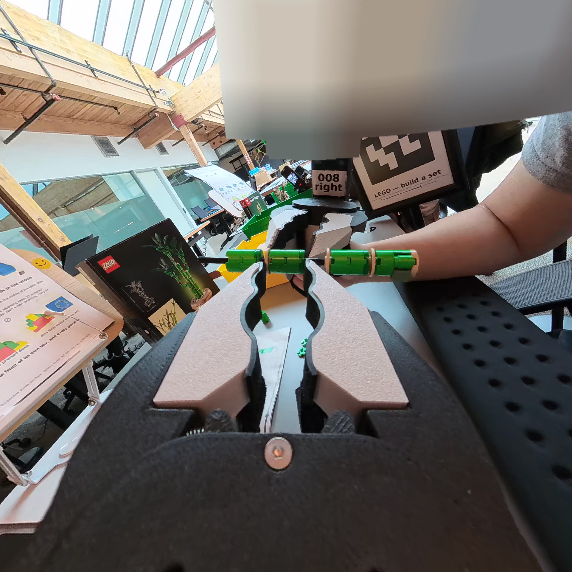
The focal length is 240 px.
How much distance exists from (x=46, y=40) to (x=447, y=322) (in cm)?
562.3

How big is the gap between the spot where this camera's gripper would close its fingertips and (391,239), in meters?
0.248

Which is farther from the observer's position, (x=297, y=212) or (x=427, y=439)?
(x=297, y=212)

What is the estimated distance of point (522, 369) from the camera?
8.10 inches

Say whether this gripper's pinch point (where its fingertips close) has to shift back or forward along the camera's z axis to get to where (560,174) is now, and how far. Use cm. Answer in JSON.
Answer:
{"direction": "forward", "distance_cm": 9.3}

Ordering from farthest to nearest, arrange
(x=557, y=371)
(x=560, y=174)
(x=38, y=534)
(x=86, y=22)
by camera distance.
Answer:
(x=86, y=22), (x=560, y=174), (x=557, y=371), (x=38, y=534)

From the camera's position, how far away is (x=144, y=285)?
475 mm

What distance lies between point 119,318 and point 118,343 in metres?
2.121

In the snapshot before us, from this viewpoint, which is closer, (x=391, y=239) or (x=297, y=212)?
(x=297, y=212)

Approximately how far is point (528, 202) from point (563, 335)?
20.7 centimetres

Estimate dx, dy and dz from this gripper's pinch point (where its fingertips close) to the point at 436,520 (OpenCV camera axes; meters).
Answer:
(0.027, 0.055, -0.111)

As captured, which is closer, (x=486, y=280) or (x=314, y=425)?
(x=314, y=425)

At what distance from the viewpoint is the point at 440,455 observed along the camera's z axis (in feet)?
0.174

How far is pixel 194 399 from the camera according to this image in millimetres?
64

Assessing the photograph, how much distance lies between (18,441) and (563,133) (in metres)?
3.257

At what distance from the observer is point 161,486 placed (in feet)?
0.150

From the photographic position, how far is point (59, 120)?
438.3 centimetres

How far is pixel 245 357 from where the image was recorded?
3.00 inches

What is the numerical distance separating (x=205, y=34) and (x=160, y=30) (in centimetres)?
94.4

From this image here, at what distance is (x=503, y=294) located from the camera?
0.419 metres

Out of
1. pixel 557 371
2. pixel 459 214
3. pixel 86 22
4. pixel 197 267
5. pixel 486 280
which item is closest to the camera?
pixel 557 371

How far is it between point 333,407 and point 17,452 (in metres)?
3.089

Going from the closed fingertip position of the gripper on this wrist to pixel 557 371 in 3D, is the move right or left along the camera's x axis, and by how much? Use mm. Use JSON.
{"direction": "right", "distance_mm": 220}

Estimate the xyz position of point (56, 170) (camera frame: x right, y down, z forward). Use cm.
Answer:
(-394.4, -198.9, 412.3)

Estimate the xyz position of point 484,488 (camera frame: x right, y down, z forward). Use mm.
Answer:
(40, 41, 48)

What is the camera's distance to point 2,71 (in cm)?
270.3

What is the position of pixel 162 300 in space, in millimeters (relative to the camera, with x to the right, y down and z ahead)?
(-256, 30, 499)
